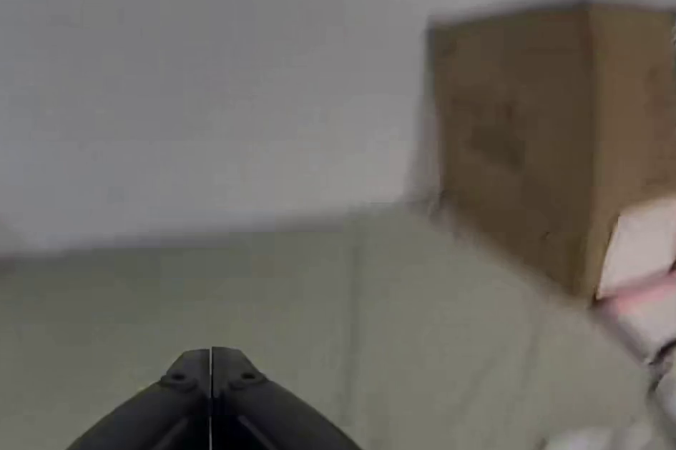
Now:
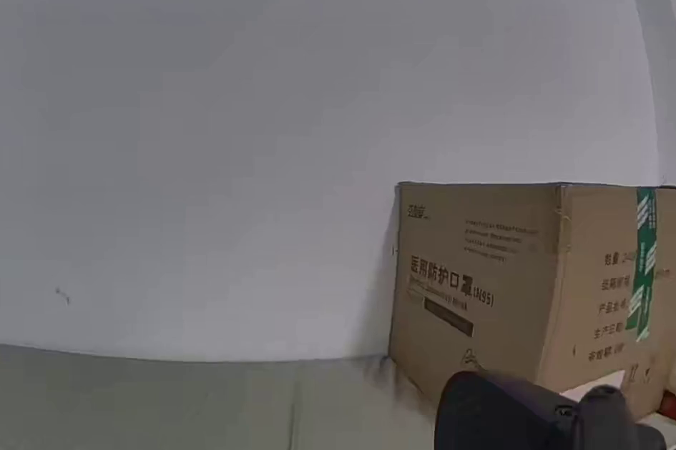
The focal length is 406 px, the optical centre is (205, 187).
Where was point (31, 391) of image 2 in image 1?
[99, 284]
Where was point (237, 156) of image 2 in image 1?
[256, 16]
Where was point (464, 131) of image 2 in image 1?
out of view
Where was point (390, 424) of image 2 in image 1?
[450, 265]
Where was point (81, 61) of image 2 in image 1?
out of view
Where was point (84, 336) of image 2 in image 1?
[142, 223]
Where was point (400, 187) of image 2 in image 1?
[430, 26]
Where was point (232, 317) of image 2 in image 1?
[282, 178]
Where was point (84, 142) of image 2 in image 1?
[102, 35]
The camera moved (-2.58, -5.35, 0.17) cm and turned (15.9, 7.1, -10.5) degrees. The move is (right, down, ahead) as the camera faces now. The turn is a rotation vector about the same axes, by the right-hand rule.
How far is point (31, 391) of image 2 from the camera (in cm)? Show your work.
Match in image 1: (99, 284)
Lens distortion: too large to triangulate
Depth: about 80.7 cm
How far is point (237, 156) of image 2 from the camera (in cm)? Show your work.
Match in image 1: (256, 16)
Lens distortion: too large to triangulate
Depth: about 106.1 cm
